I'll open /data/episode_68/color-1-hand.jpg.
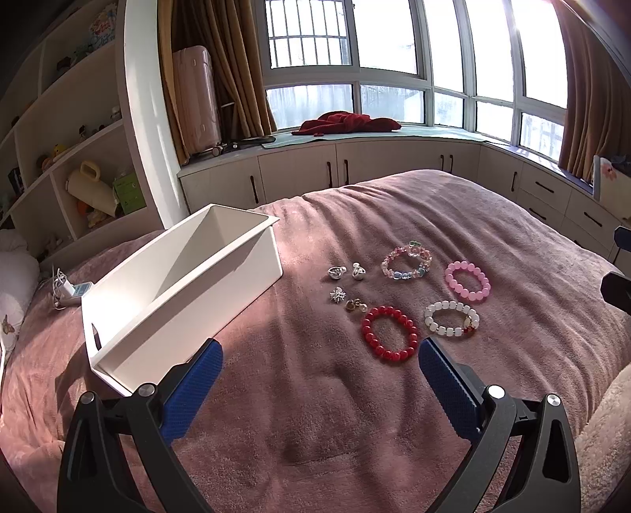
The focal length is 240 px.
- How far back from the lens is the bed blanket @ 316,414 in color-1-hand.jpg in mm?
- The depth is 195 mm.
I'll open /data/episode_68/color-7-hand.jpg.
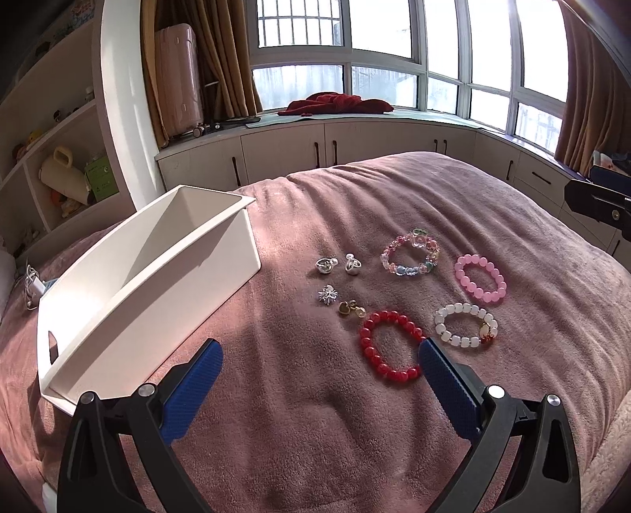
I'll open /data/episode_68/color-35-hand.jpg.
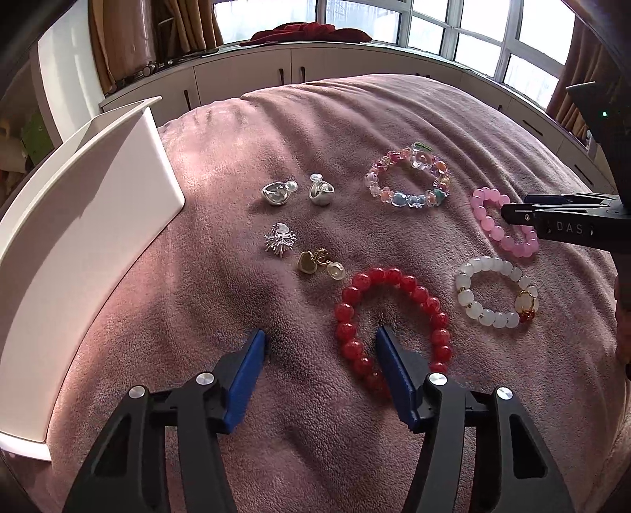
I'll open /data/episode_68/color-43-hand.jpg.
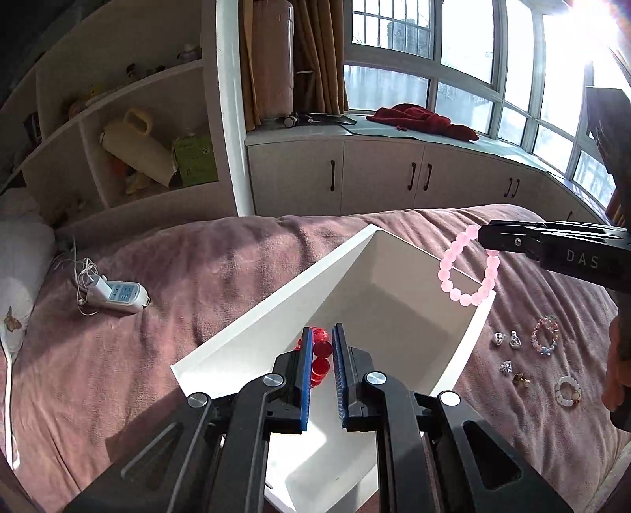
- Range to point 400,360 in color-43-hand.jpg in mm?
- It's about 277 mm away.
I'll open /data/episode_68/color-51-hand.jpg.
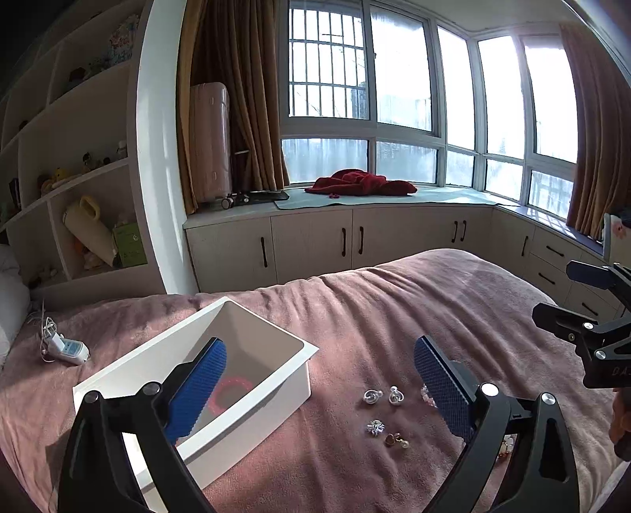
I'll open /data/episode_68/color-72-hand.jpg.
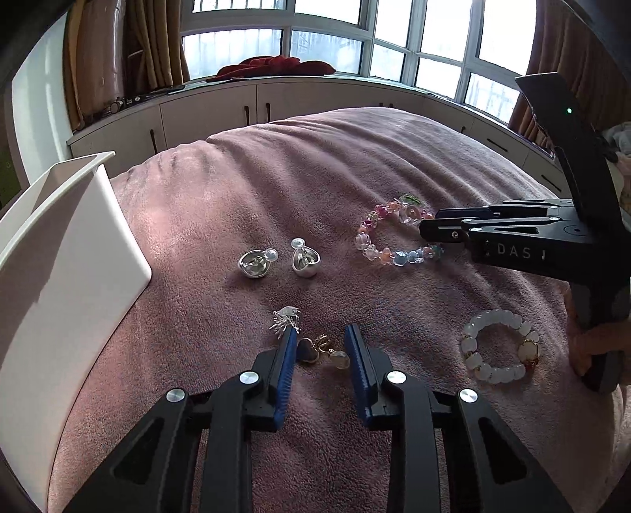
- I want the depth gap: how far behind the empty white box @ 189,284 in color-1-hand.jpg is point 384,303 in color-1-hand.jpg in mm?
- 55 mm, approximately.
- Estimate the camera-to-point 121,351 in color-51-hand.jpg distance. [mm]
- Depth: 342 mm.
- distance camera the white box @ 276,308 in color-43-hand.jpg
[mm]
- I'd estimate 228 mm.
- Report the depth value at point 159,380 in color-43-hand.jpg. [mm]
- 244 mm from the camera.
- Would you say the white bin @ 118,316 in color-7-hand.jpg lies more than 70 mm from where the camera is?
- yes
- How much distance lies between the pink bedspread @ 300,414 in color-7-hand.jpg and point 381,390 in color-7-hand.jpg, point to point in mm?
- Around 67 mm.
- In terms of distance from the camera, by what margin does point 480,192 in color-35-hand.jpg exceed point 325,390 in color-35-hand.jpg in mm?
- It's 74 mm deeper.
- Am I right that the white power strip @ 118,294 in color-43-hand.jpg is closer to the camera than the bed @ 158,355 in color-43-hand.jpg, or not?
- no
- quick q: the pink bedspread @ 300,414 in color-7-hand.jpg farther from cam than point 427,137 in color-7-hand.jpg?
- no
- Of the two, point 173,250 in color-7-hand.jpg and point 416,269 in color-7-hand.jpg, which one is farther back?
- The farther one is point 416,269 in color-7-hand.jpg.
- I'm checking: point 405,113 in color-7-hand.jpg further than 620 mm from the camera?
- yes
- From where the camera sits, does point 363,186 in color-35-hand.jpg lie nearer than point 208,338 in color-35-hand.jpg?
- no
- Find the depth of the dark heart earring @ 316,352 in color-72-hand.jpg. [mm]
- Maybe 118 mm.
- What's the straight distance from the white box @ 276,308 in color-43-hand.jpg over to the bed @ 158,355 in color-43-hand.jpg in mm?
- About 202 mm apart.
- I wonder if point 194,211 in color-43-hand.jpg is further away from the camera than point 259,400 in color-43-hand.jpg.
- yes
